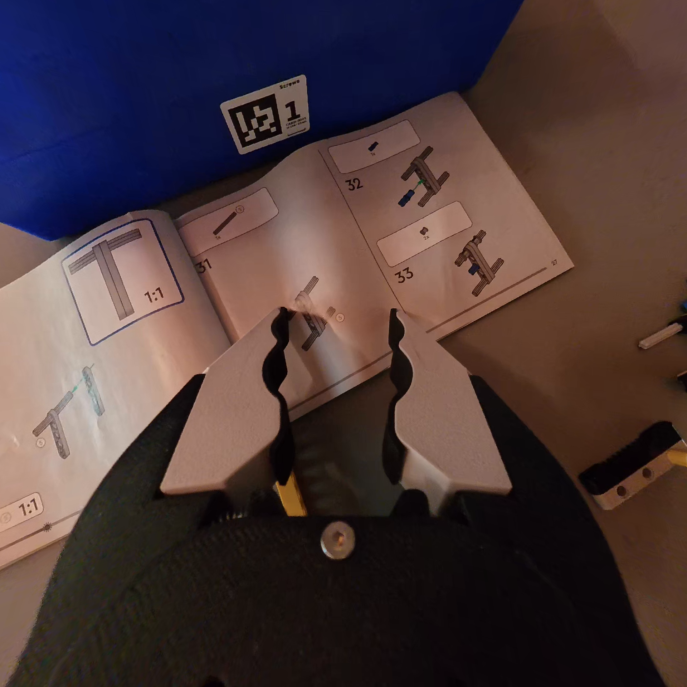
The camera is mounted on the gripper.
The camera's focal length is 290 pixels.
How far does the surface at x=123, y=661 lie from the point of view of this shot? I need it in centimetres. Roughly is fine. 4 cm
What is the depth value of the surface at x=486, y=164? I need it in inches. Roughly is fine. 7 in
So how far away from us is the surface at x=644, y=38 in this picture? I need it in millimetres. 187 mm
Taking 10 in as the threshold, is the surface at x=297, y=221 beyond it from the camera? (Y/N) N
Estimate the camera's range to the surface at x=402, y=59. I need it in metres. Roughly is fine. 0.14 m
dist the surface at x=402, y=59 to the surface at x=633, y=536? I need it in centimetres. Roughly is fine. 26 cm
